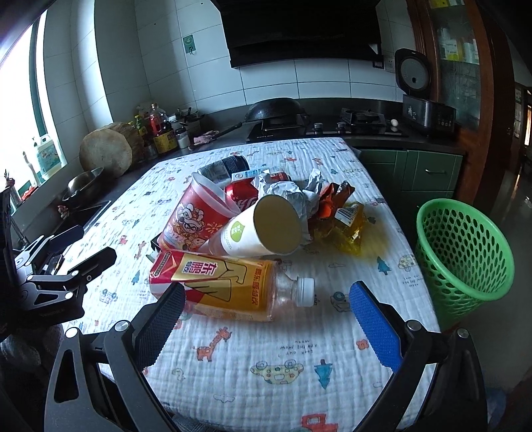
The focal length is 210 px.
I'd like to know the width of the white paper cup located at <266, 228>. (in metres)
0.06
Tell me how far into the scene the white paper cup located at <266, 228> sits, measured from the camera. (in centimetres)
21
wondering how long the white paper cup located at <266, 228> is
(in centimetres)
10
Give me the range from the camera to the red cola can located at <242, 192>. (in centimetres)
33
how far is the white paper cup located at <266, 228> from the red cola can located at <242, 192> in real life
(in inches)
5
